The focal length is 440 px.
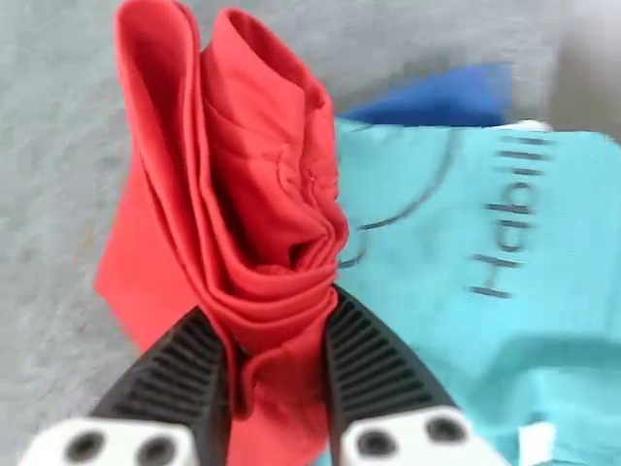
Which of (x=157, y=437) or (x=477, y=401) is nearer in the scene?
(x=157, y=437)

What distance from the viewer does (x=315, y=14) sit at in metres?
0.236

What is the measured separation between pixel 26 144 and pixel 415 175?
0.215 m

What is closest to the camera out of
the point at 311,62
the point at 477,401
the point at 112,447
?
the point at 112,447

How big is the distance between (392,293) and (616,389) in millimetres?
104

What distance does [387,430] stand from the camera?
3.02 inches

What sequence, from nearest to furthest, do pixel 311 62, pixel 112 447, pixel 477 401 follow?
pixel 112 447 → pixel 477 401 → pixel 311 62

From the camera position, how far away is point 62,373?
0.236 m

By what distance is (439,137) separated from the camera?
21.1 cm

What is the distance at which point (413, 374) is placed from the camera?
0.310 feet

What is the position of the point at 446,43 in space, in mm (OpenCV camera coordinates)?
(74, -96, 231)

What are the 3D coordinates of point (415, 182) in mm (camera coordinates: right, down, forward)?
(53, -22, 210)

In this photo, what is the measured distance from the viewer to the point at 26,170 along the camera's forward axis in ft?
0.817

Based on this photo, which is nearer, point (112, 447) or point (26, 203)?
point (112, 447)

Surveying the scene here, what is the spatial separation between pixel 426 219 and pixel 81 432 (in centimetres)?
16.9

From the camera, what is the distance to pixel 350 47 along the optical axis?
23.3 cm

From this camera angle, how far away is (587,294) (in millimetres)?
199

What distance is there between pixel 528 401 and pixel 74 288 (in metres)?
0.229

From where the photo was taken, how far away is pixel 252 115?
0.346 feet

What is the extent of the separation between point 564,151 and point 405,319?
0.106 meters

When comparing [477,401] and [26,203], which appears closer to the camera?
[477,401]

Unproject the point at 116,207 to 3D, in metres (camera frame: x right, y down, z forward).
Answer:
(-0.102, -0.011, 0.239)

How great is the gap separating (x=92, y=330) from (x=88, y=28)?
6.65 inches
